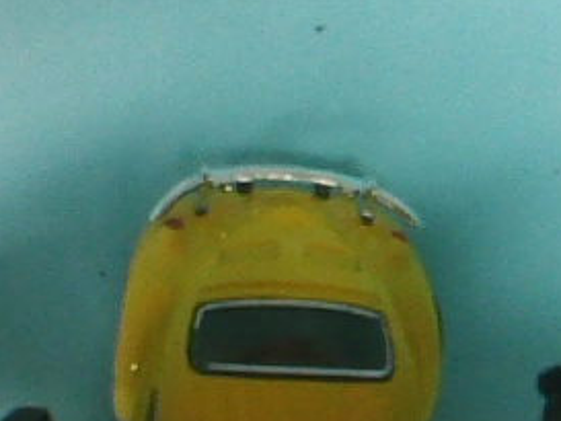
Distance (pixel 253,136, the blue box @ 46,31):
3.5 centimeters.
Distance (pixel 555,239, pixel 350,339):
5.1 centimeters.
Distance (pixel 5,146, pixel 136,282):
3.4 centimeters.
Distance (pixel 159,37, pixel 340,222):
4.3 centimeters.
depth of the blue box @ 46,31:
15.4 centimeters.
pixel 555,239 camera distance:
16.0 centimeters.
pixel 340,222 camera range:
13.7 centimeters.
